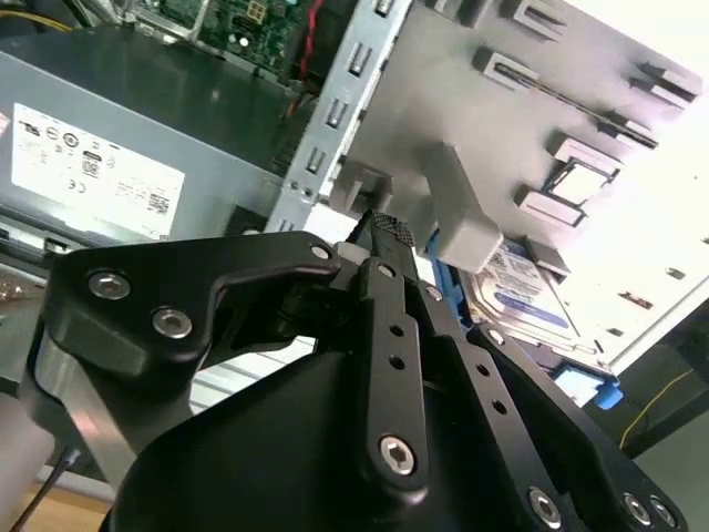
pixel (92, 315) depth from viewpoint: 0.066 m.
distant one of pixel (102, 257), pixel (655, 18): Pixel (655, 18).
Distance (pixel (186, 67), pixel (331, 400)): 0.259 m.
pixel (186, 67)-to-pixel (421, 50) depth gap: 0.044 m.
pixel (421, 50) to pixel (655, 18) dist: 0.161 m.
